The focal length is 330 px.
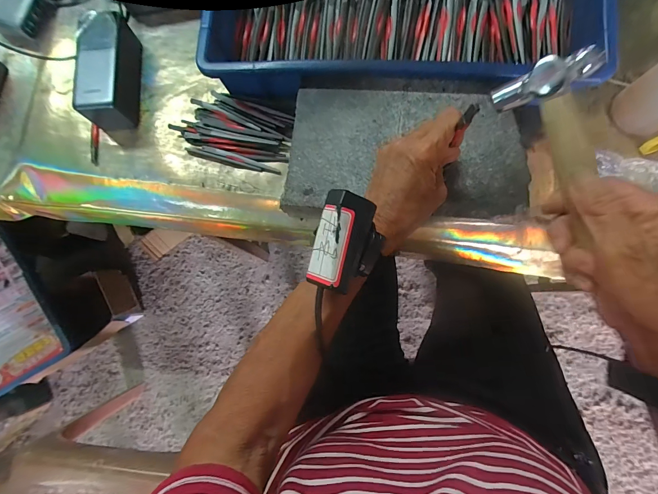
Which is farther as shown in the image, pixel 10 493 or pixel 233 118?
pixel 10 493

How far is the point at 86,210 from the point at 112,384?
0.681 m

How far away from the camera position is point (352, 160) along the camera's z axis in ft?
1.135

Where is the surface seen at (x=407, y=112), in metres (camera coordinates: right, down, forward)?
(0.082, -0.142, 0.351)

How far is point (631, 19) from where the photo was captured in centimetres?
41.5

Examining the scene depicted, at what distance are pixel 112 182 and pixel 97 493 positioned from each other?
0.474 metres

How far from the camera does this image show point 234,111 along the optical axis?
39.6cm

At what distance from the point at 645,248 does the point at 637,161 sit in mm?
266

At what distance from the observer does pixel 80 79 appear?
368 mm

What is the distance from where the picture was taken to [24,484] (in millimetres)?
470

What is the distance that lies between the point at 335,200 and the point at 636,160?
0.379 meters

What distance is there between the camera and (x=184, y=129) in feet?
1.322

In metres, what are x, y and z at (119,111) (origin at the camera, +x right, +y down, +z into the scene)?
(-0.255, -0.165, 0.386)

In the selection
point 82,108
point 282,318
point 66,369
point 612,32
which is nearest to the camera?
point 282,318

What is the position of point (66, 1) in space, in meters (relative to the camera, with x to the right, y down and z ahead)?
(-0.361, -0.338, 0.437)

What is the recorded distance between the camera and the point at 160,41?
1.427ft

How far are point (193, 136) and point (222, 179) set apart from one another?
2.43 inches

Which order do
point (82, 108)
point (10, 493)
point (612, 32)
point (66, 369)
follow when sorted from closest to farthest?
point (612, 32), point (82, 108), point (10, 493), point (66, 369)

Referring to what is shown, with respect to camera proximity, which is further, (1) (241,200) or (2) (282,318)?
(1) (241,200)

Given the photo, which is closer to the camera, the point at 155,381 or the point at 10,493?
the point at 10,493

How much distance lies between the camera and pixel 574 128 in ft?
0.736

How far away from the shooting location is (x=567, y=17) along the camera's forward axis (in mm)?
378

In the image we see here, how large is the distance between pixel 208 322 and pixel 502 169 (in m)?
0.818
